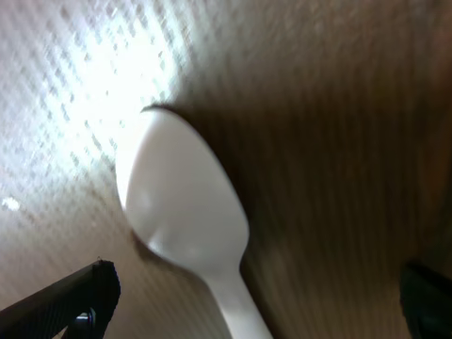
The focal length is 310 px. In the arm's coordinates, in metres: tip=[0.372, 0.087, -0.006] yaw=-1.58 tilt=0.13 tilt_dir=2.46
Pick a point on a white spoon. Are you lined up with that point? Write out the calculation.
White spoon: pixel (181, 203)
Where the gripper would land: (254, 260)
Error right in the image ≈ -0.020 m
Error up in the image ≈ 0.026 m
Image right, in the arm's axes = (cos(yaw), sin(yaw)) = (cos(-1.58), sin(-1.58)) = (-0.009, -1.000)
Image up, in the arm's axes = (-sin(yaw), cos(yaw)) = (1.000, -0.009)
Move = error right × image right + error up × image up = -0.020 × (-0.009, -1.000) + 0.026 × (1.000, -0.009) = (0.026, 0.020) m
Goal = tip + move = (0.372, 0.087) + (0.026, 0.020) = (0.398, 0.107) m
Length of the move = √(0.026² + 0.020²) = 0.033 m
Lined up (within 0.02 m)? 0.033 ≥ 0.02, so no
